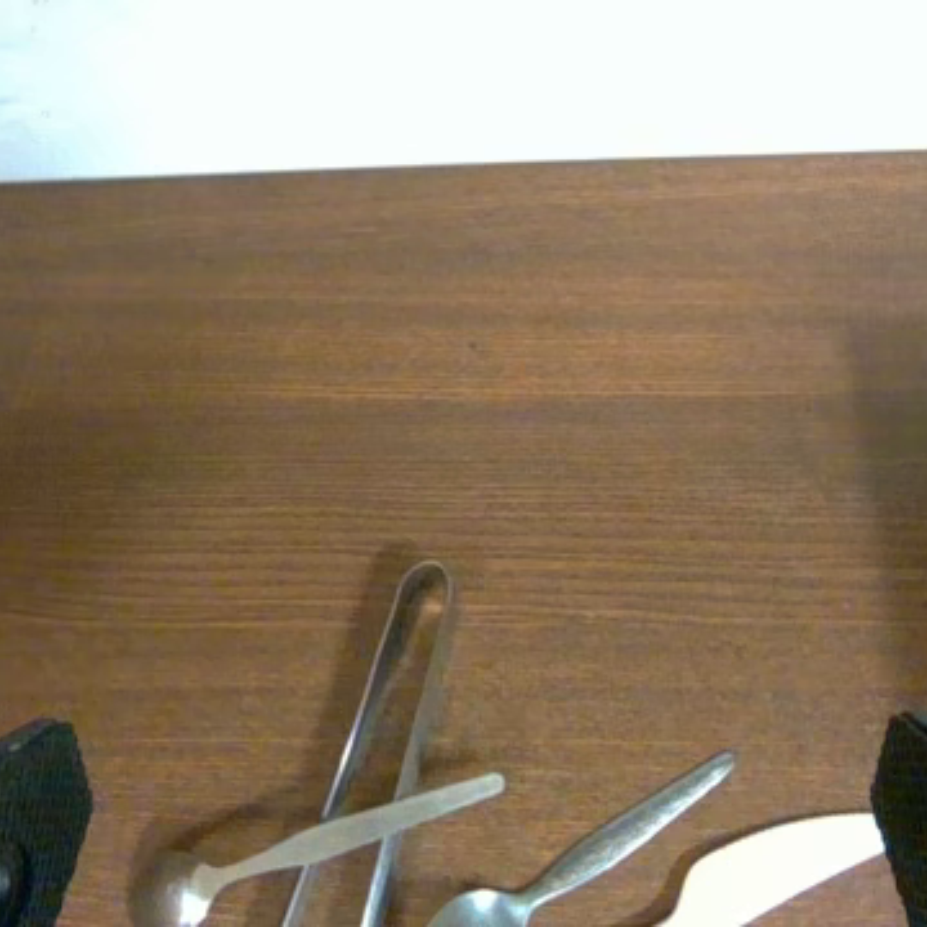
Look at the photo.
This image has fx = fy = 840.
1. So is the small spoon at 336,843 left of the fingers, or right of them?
left
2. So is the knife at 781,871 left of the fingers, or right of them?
right
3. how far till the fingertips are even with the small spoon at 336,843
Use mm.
about 125 millimeters
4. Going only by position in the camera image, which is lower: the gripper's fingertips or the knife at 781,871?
the knife at 781,871
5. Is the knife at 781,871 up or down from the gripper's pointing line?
down
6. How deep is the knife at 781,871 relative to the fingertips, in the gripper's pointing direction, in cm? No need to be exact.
about 12 centimeters
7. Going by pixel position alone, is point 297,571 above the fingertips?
yes
